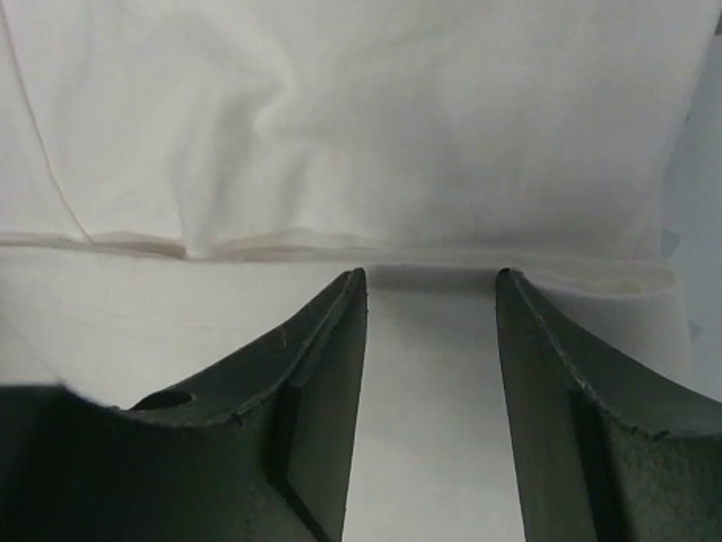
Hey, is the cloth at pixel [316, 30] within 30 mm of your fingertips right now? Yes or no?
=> no
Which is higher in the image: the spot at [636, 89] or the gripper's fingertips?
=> the spot at [636, 89]
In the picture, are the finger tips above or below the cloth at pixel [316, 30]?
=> below
